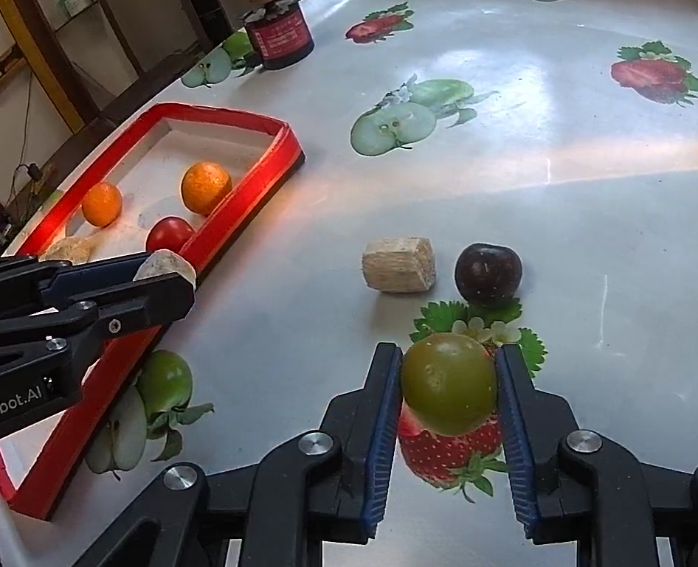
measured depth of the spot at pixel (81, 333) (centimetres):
13
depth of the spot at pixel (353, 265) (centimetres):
23
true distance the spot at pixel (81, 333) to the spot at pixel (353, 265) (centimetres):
14
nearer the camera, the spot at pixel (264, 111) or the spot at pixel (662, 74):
spot at pixel (662, 74)
